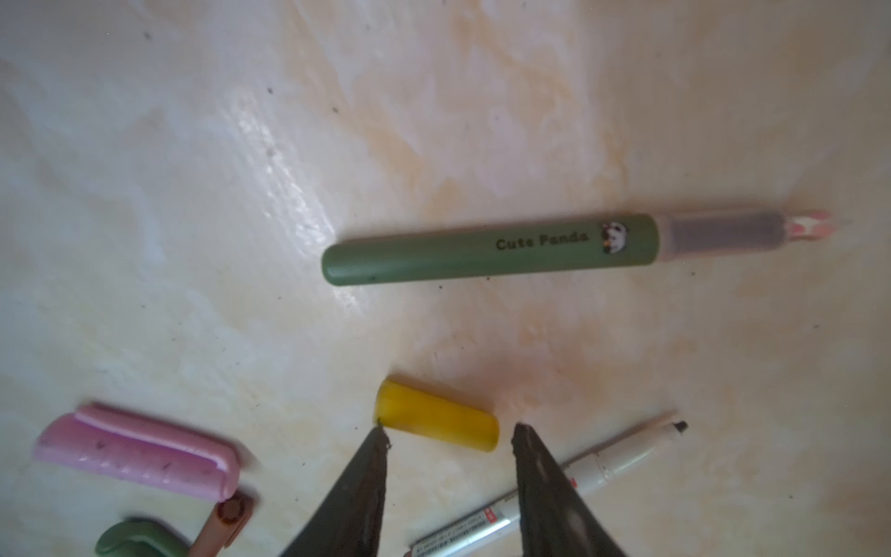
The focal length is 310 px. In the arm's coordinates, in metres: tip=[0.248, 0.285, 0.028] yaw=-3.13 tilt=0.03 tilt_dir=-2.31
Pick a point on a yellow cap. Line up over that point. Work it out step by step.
Yellow cap: at (436, 415)
Where the gripper would land: (446, 423)
Offset right in the image ≈ -0.003 m
Offset up in the image ≈ 0.002 m
Image right, in the arm's axes = (cos(yaw), sin(yaw)) = (cos(-3.13), sin(-3.13)) = (-1.000, -0.012)
Image up, in the arm's axes = (-sin(yaw), cos(yaw)) = (0.012, -1.000)
Move = offset right × image right + offset up × image up = -0.003 × (-1.000, -0.012) + 0.002 × (0.012, -1.000) = (0.003, -0.002) m
Target = tip + move = (0.248, 0.285) + (0.003, -0.002) = (0.251, 0.283) m
Length of the move = √(0.003² + (-0.002)²) = 0.004 m
Lined up before moving (within 0.02 m)? 0.004 < 0.02, so yes
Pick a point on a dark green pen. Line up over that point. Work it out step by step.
Dark green pen: at (487, 250)
Where the gripper would land: (446, 423)
Offset right in the image ≈ 0.010 m
Offset up in the image ≈ 0.058 m
Image right, in the arm's axes = (cos(yaw), sin(yaw)) = (cos(-3.13), sin(-3.13)) = (-1.000, -0.012)
Image up, in the arm's axes = (-sin(yaw), cos(yaw)) = (0.012, -1.000)
Move = offset right × image right + offset up × image up = 0.010 × (-1.000, -0.012) + 0.058 × (0.012, -1.000) = (-0.009, -0.058) m
Target = tip + move = (0.248, 0.285) + (-0.009, -0.058) = (0.239, 0.227) m
Length of the move = √((-0.009)² + (-0.058)²) = 0.059 m
Lined up before moving (within 0.02 m)? 0.059 ≥ 0.02, so no
